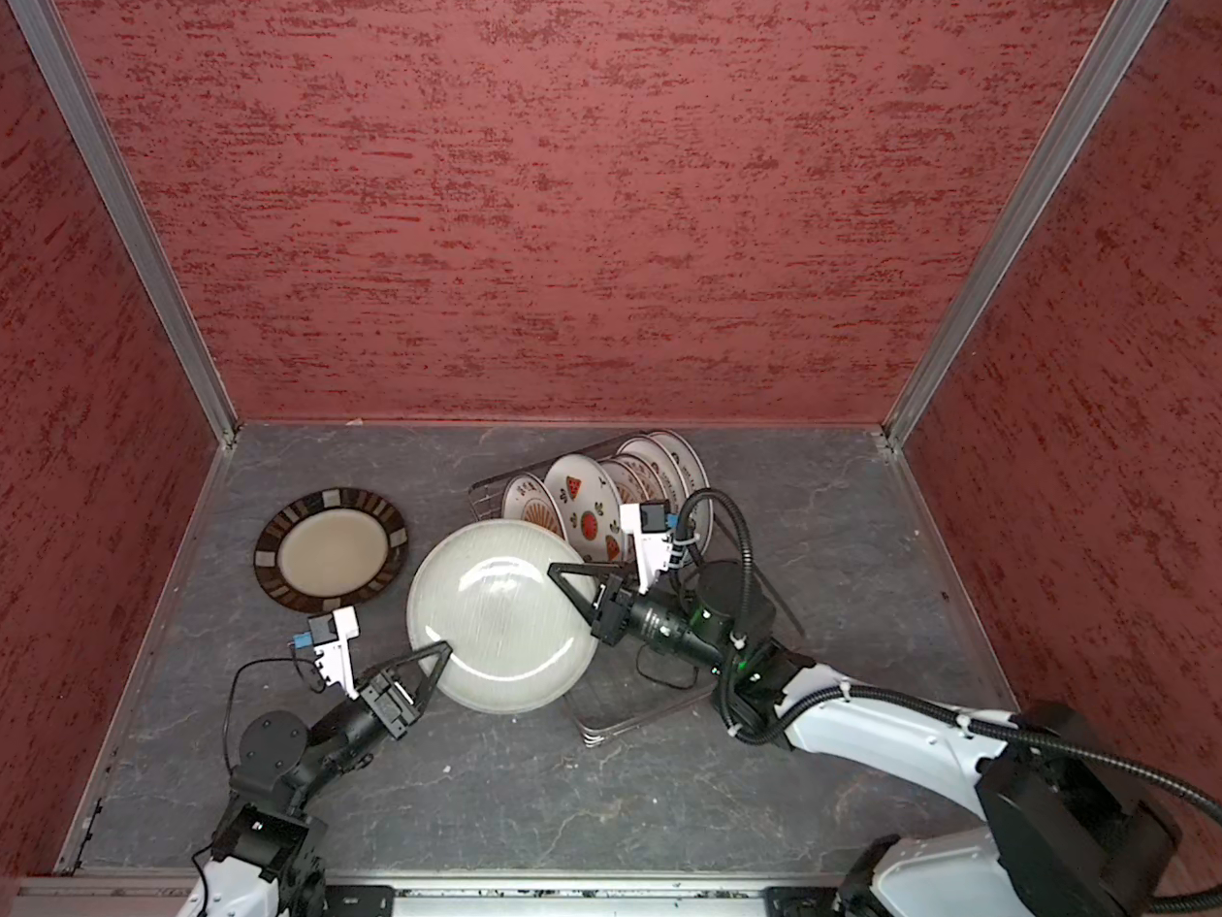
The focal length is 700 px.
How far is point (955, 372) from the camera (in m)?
1.138
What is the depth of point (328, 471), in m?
1.182
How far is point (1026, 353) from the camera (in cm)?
97.2
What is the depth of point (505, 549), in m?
0.762
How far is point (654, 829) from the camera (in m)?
0.820
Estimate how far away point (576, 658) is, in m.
0.743
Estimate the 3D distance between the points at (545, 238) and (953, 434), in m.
0.728
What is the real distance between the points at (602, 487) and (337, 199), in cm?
53.3
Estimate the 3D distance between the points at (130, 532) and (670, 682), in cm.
76.9
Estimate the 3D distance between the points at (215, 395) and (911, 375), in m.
1.195
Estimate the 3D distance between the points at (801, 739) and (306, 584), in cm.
69.3
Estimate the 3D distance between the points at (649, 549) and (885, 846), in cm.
36.1
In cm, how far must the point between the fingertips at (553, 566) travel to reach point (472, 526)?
9.8
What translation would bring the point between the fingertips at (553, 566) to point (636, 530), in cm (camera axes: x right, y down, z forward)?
8.2, -4.2, -5.9
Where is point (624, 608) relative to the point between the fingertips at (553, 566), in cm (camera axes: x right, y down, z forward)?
6.6, 3.3, -8.2
